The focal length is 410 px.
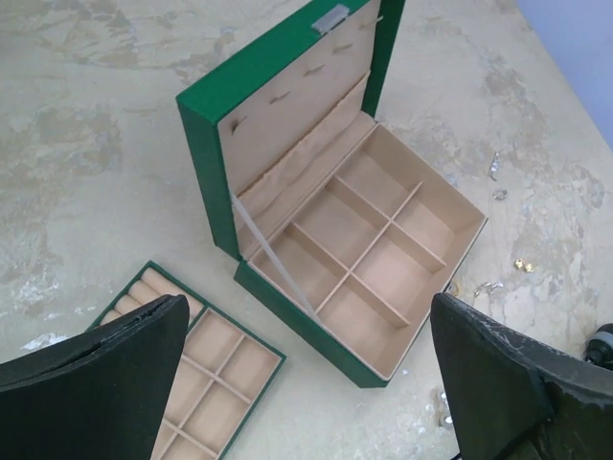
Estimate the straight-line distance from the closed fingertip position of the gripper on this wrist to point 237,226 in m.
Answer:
0.181

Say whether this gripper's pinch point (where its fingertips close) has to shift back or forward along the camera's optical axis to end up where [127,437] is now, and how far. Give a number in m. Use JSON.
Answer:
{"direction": "back", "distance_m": 0.042}

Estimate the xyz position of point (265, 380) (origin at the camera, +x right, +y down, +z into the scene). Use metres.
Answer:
(-0.038, 0.143, 0.391)

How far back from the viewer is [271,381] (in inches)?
15.49

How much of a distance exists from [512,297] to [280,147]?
35.4cm

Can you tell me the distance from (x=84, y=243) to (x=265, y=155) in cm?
19.8

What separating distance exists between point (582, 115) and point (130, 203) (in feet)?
2.317

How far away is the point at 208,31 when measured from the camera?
521 mm

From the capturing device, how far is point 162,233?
416mm

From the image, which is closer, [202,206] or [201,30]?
[202,206]

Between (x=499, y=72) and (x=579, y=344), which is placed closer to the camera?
(x=579, y=344)

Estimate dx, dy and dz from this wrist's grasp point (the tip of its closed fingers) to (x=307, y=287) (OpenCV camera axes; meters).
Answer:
(0.002, 0.033, 0.281)

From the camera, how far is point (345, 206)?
1.557 ft

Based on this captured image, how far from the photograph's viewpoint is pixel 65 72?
45.1 cm

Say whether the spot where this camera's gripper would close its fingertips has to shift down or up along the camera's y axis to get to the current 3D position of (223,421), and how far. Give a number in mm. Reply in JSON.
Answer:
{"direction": "down", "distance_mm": 145}

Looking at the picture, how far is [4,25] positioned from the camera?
453mm

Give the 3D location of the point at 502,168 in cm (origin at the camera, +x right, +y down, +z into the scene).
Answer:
(28.0, -8.8, 57.2)

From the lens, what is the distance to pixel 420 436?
410 millimetres

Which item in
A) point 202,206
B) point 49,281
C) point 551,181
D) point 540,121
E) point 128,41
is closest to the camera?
point 49,281

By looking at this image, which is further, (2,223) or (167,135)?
(167,135)

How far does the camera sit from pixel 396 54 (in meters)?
0.596

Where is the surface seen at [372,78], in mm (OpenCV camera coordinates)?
(68, -156, 421)

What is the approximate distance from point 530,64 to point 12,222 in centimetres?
75.7

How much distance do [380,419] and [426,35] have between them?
550 mm

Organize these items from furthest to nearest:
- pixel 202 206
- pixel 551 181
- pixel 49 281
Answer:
pixel 551 181
pixel 202 206
pixel 49 281

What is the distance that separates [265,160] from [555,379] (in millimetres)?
293

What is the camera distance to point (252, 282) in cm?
39.1
